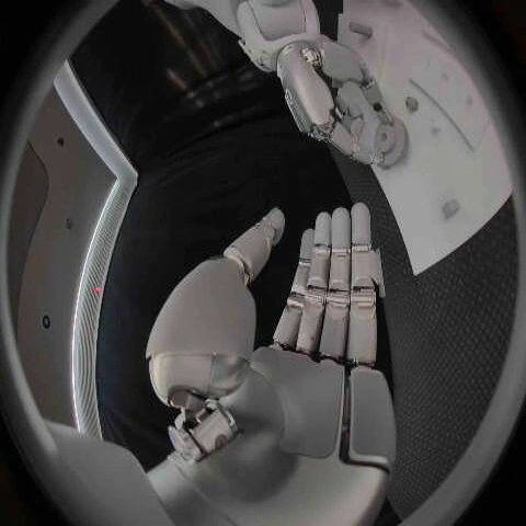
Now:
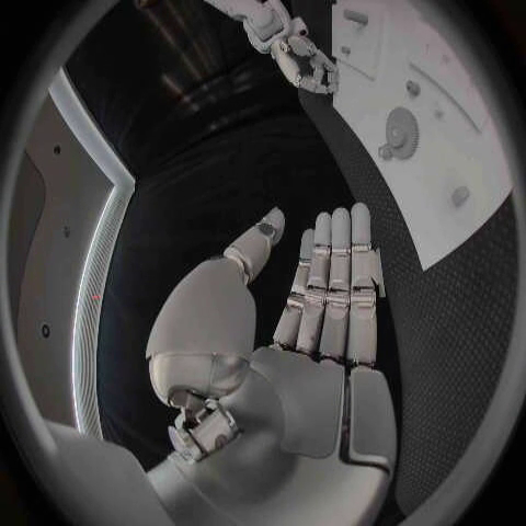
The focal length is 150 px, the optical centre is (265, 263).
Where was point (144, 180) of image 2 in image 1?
[146, 174]
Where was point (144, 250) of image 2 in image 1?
[145, 244]
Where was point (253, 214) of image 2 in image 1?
[254, 213]
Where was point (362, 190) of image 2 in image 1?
[359, 194]
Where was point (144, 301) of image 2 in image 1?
[144, 295]
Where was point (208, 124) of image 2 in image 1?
[212, 121]
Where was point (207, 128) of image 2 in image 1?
[211, 125]
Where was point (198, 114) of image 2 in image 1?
[203, 110]
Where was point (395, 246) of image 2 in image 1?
[388, 249]
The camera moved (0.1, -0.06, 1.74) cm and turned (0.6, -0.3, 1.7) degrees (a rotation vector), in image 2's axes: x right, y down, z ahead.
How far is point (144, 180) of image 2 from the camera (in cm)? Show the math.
In image 1: (146, 174)
Lens distortion: too large to triangulate
Estimated depth ≈ 121.7 cm
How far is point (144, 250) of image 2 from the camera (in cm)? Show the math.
In image 1: (145, 244)
Lens distortion: too large to triangulate
Estimated depth ≈ 83.5 cm
